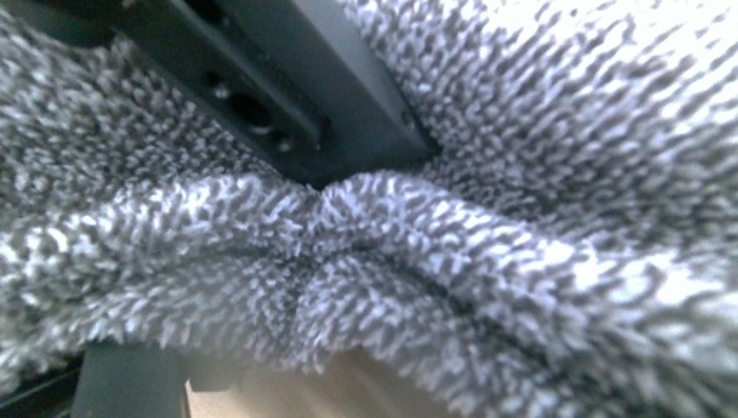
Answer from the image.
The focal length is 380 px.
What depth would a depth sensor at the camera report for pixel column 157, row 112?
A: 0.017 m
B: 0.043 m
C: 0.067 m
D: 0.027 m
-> C
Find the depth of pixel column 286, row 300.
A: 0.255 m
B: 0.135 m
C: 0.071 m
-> C
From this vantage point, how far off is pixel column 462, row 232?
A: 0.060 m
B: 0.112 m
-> A
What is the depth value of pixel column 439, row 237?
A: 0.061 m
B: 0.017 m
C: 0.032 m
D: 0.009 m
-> A
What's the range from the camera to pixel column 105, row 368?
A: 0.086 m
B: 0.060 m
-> B
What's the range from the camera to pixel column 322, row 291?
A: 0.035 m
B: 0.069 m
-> B
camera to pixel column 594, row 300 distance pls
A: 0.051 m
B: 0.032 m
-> A
